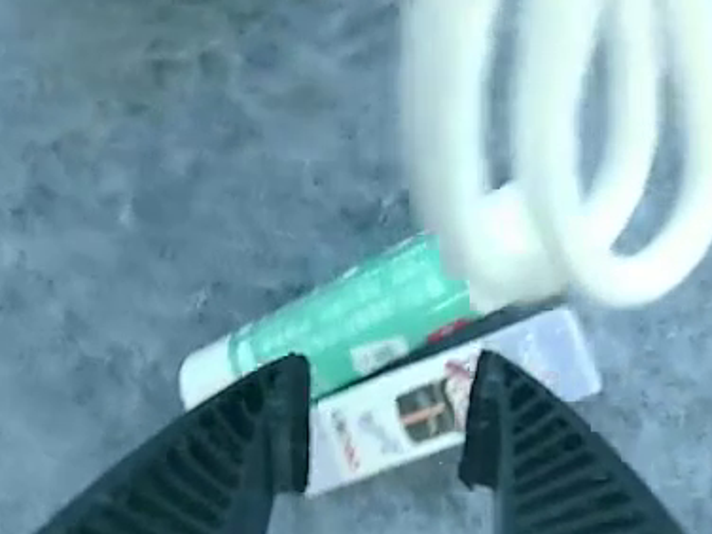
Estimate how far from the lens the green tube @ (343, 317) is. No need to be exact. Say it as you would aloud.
Sixteen centimetres.

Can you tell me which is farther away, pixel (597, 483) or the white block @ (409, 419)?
The white block @ (409, 419).

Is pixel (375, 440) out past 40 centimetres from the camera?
Nope.

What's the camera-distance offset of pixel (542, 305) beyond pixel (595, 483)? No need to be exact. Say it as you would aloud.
Seven centimetres.

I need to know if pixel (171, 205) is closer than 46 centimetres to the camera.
Yep.

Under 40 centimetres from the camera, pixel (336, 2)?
Yep.

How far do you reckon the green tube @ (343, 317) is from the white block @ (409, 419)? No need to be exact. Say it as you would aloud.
Two centimetres.

